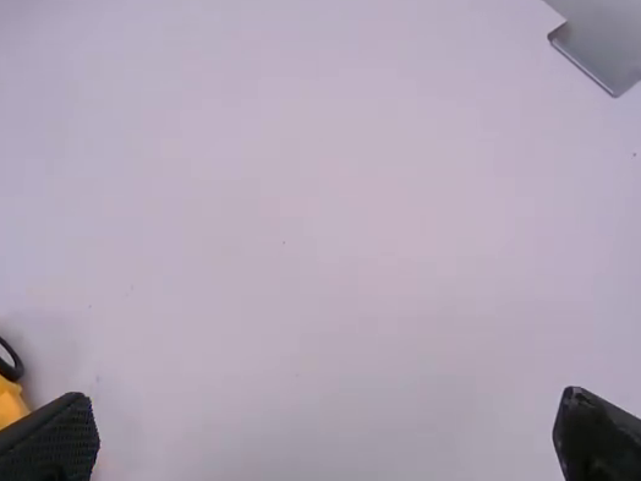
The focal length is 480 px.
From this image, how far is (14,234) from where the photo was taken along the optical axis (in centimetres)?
23.8

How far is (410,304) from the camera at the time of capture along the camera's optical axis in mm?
246

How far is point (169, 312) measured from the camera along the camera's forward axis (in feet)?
0.758

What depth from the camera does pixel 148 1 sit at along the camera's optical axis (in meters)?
0.309

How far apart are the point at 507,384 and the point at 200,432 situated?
5.81 inches

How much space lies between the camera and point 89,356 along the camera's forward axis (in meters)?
0.219

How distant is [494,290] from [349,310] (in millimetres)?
80

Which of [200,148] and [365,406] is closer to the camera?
[365,406]

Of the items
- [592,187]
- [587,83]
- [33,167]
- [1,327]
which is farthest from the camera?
[587,83]

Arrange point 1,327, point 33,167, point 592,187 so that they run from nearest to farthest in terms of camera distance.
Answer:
point 1,327 → point 33,167 → point 592,187

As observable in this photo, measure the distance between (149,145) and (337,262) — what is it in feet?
0.404

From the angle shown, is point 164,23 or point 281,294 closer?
point 281,294

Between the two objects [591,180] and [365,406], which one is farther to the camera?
[591,180]

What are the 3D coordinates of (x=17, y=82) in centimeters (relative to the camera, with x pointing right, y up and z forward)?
(-17.4, 9.1, 27.4)

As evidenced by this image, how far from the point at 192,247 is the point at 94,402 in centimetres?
8.4

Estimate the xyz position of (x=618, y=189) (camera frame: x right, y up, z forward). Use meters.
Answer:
(0.182, 0.031, 0.291)

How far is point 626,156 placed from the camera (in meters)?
0.302

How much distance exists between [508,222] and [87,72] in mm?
260

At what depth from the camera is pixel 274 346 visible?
0.230m

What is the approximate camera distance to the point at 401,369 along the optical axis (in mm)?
232

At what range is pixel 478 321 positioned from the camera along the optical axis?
0.808 ft

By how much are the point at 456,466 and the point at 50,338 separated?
0.196 meters

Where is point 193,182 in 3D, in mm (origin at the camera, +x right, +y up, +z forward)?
(-69, 31, 260)
